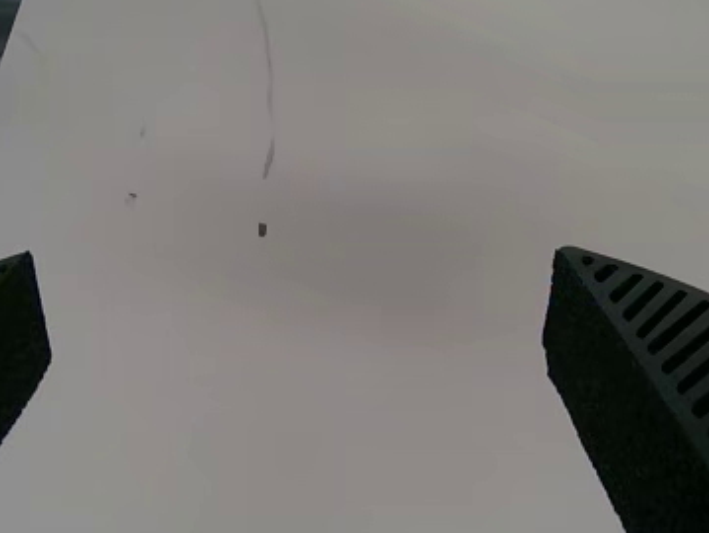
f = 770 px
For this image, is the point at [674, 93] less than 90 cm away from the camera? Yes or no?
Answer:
Yes.
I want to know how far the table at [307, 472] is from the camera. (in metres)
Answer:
0.306
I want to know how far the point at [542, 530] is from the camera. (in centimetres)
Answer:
31.9
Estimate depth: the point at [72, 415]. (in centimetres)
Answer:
29.4
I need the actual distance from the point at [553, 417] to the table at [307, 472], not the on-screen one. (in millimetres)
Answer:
112
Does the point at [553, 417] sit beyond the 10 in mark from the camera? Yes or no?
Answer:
Yes.
